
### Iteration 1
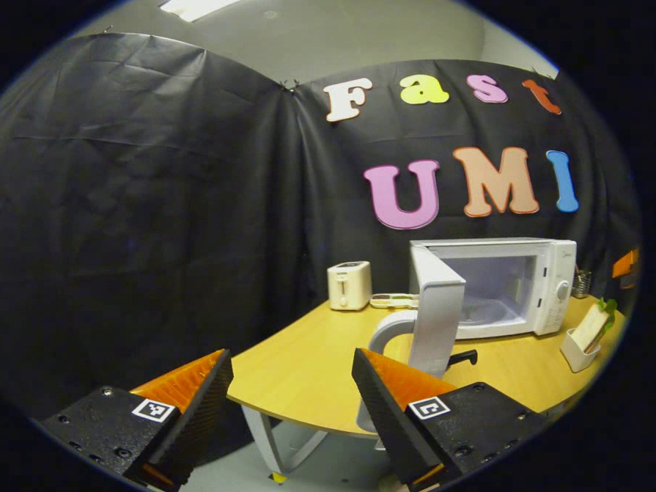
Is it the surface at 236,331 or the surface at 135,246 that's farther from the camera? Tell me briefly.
The surface at 236,331, by depth.
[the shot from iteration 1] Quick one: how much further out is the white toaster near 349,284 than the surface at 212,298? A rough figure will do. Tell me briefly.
Estimated 13 cm.
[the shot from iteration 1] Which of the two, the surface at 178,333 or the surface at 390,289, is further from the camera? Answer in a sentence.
That's the surface at 390,289.

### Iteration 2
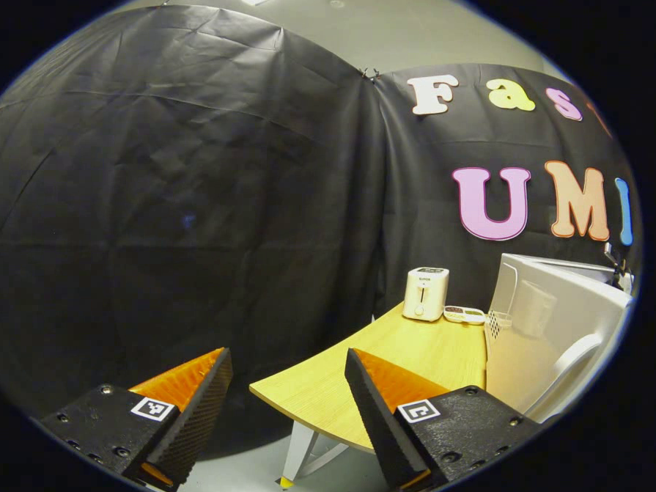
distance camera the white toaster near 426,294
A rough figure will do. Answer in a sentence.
It's roughly 65 cm from the lens.
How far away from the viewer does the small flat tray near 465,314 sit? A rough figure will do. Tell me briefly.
Somewhere near 65 cm.
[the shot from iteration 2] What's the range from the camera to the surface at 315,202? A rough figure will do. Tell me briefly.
About 69 cm.
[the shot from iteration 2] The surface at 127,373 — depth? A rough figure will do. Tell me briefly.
Approximately 31 cm.
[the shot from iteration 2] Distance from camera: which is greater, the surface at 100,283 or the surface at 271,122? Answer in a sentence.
It's the surface at 271,122.
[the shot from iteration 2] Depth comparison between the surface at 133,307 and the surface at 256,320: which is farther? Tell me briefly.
The surface at 256,320, I'd say.
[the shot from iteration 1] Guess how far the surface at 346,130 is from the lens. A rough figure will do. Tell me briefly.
Somewhere near 95 cm.
